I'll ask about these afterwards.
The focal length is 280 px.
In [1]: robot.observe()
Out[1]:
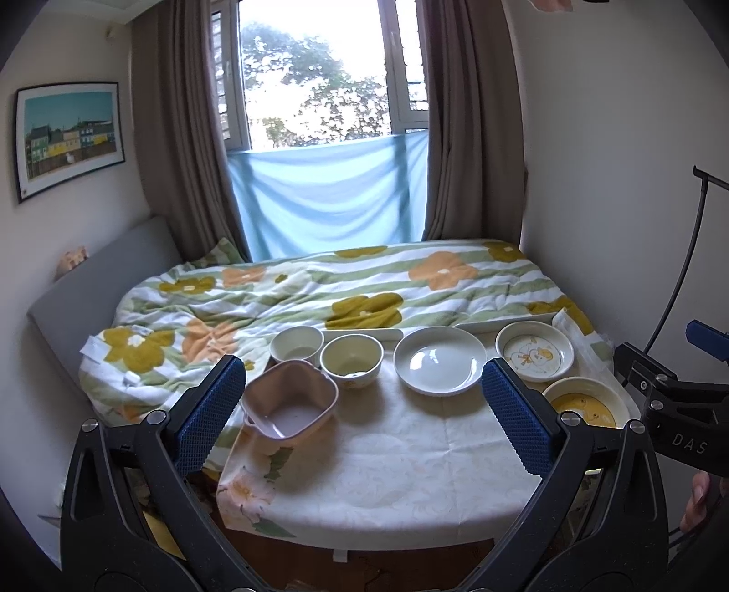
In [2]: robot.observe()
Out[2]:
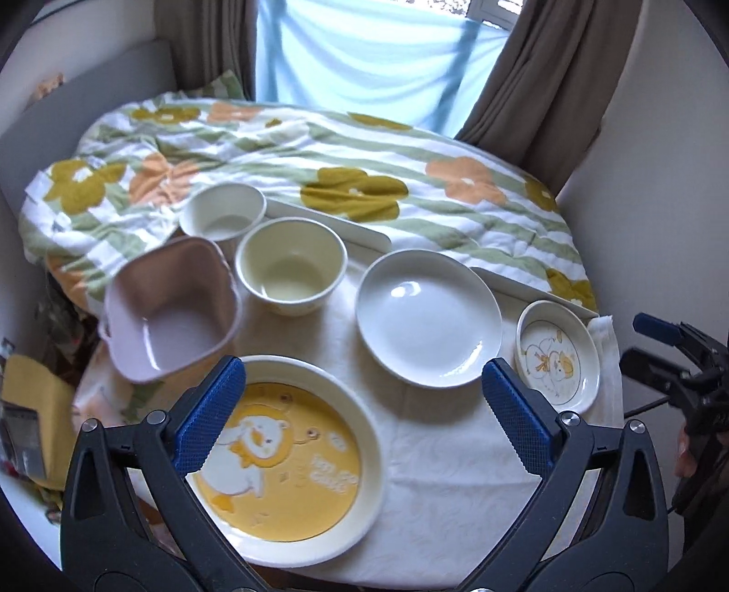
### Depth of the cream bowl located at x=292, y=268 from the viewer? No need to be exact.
I'd estimate 32 centimeters.

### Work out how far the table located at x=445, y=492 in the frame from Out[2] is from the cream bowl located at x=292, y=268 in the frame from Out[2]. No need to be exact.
Somewhere around 30 centimeters.

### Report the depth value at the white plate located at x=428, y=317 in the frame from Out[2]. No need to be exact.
It's 33 centimeters away.

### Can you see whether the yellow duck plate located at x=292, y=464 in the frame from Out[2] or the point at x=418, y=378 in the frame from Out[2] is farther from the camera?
The point at x=418, y=378 in the frame from Out[2] lies farther out.

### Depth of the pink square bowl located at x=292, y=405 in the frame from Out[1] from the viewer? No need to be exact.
Roughly 45 centimeters.

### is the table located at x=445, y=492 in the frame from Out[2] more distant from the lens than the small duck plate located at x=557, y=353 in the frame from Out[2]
no

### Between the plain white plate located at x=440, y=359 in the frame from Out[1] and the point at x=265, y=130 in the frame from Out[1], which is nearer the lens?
The plain white plate located at x=440, y=359 in the frame from Out[1].

